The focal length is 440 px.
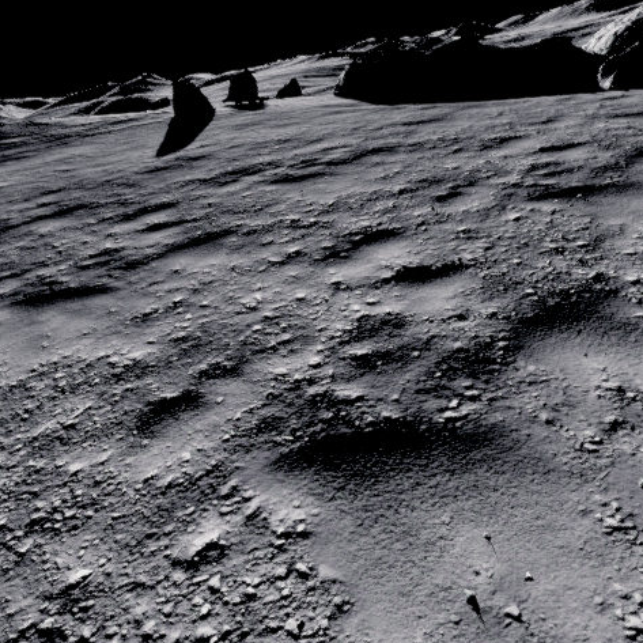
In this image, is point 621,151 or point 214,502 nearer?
point 214,502

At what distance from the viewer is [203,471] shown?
235 cm

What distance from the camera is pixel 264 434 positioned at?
250cm

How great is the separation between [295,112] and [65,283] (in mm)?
11126

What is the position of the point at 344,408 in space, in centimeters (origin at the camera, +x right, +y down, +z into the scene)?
(14, 51, 257)

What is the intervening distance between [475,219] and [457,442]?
307 cm

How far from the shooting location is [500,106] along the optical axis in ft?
32.4

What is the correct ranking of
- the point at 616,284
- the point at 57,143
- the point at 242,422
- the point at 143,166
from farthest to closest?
the point at 57,143 > the point at 143,166 > the point at 616,284 > the point at 242,422

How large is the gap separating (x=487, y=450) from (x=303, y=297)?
210cm

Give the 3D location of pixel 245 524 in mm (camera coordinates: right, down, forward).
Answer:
(-355, 947, 2037)

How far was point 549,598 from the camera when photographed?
157cm

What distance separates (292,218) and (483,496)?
14.3 ft

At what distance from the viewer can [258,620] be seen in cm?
168

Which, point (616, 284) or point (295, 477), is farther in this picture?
point (616, 284)

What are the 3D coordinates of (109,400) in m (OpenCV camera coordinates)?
(-1.47, 0.54, 3.02)

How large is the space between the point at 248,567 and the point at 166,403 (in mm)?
1355

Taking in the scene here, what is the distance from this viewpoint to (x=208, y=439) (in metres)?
2.54

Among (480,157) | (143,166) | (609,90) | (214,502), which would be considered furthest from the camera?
(609,90)

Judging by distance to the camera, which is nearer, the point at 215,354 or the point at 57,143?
the point at 215,354

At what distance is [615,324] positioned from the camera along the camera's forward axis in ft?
9.20

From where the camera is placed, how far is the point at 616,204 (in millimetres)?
4332

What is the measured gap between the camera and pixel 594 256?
3.56m

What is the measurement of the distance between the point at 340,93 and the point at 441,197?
15.9 meters
